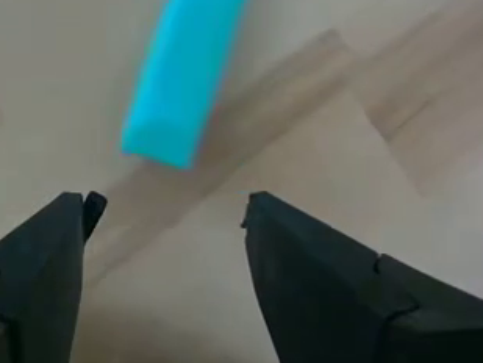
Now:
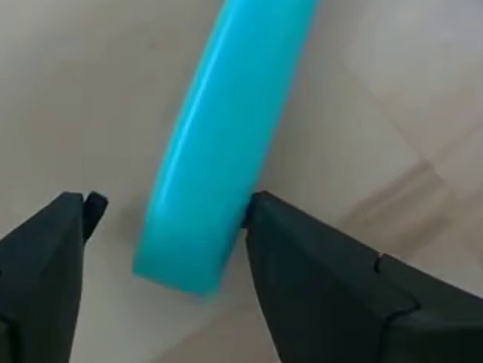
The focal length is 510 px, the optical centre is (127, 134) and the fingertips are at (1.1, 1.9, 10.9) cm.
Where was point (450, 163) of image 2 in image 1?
[351, 32]
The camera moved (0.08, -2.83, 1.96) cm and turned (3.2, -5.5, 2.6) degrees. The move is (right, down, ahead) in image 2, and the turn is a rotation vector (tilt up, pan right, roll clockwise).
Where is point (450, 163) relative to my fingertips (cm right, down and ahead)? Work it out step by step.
In image 1: (351, 32)
Lens distortion: small
With the camera's turn undone = (351, 32) rotated by (-3.2, 5.5, -2.6) degrees = (405, 46)
Disparity in y = 46 - 163 = -117 px
Pixels from centre = 46 - 134 = -88 px
Depth = (focal length * move down - pixels from centre * move ahead) / disparity = (510 * (-2.83) - (-88) * 1.96) / (-117) = (-1443.3 - (-172.48)) / (-117) = -1270.82 / (-117) = 10.9 cm
Right of the camera = (x - centre x) * depth / focal length = (450 - 127) * 10.9 / 510 = 6.9 cm
Down from the camera = (y - centre y) * depth / focal length = (163 - 134) * 10.9 / 510 = 0.6 cm
Offset = (right, down, depth) - fingertips = (6.9, 0.6, 10.9) - (1.1, 1.9, 10.9) = (5.8, -1.3, 0.0) cm
Would closing now pinch that exact spot? no
